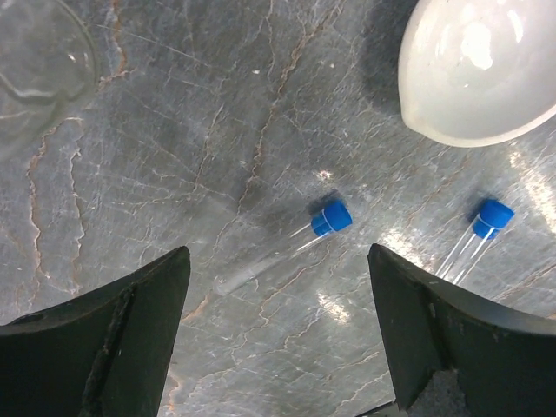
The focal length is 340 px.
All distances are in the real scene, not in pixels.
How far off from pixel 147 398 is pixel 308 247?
0.338 feet

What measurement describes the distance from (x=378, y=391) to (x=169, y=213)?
215 millimetres

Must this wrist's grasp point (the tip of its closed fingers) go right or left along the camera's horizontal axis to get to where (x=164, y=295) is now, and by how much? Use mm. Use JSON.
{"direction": "left", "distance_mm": 39}

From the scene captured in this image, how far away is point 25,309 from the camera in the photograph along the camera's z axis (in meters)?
0.206

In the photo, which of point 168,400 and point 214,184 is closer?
point 214,184

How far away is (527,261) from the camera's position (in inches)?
7.46

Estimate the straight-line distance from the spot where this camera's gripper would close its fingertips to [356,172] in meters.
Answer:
0.051

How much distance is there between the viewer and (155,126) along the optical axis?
0.143m

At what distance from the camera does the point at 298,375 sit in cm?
25.0

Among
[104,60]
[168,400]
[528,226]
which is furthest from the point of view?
[168,400]

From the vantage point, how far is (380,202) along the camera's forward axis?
0.544 ft

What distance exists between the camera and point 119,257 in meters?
0.183

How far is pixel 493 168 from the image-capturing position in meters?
0.156

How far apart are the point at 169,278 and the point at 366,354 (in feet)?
0.560

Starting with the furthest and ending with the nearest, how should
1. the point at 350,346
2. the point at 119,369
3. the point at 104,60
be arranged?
the point at 350,346, the point at 104,60, the point at 119,369

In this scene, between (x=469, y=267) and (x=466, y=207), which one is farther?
(x=469, y=267)

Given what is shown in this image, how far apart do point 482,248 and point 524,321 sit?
13.1 centimetres

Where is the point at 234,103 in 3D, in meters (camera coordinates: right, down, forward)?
(-0.019, -0.043, 0.138)

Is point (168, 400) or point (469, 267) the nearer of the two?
point (469, 267)

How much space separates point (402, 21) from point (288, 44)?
42 mm

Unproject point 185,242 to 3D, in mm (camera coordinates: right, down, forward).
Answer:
(-51, 17, 178)

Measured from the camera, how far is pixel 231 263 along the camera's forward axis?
187 millimetres

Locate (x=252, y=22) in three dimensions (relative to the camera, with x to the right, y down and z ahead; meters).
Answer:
(-0.011, -0.067, 0.121)

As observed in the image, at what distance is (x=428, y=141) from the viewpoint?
0.148 metres

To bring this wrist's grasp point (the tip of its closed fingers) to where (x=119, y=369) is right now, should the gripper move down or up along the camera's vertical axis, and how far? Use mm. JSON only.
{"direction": "down", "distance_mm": 22}

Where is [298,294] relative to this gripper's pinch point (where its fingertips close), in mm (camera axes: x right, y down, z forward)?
(11, 31, 52)

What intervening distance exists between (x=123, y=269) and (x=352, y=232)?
0.416ft
